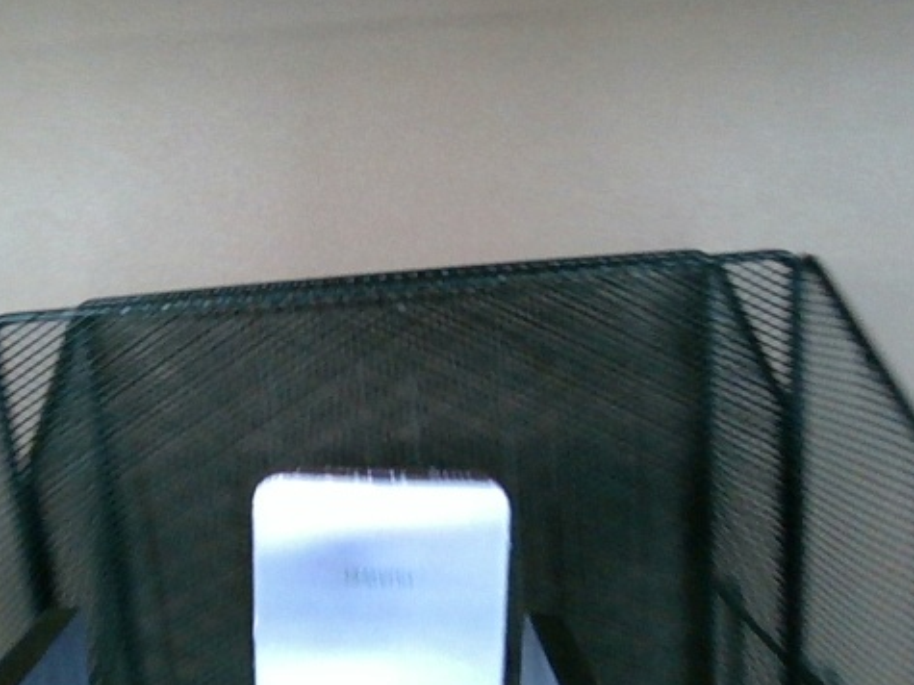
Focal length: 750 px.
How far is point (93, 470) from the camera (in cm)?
28.3
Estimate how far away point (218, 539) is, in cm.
29.8
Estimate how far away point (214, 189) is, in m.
0.283
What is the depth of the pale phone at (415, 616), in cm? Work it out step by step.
Actual span ≈ 7.7 cm
Opposite edges: (252, 612), (508, 619)
Span in pixels = √((508 − 252)² + (619 − 612)²) = 256 px
Distance from the camera = focal length × actual span / span in pixels = 750 × 7.7 / 256 = 22.6 cm
